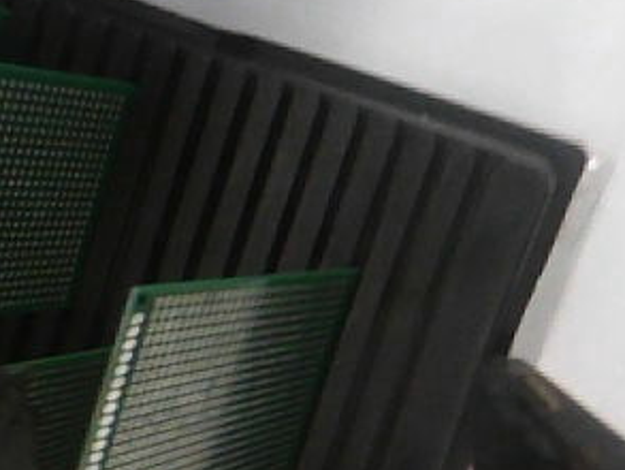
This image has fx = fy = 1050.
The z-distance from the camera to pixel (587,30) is 25.9 cm.
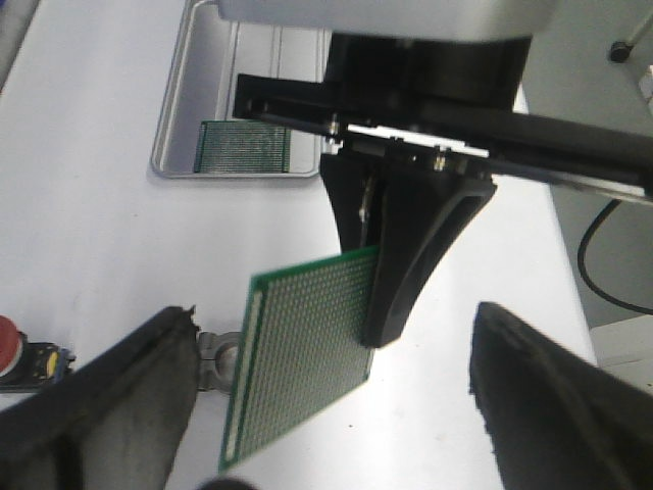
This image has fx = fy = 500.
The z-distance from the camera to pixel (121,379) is 8.1 cm.
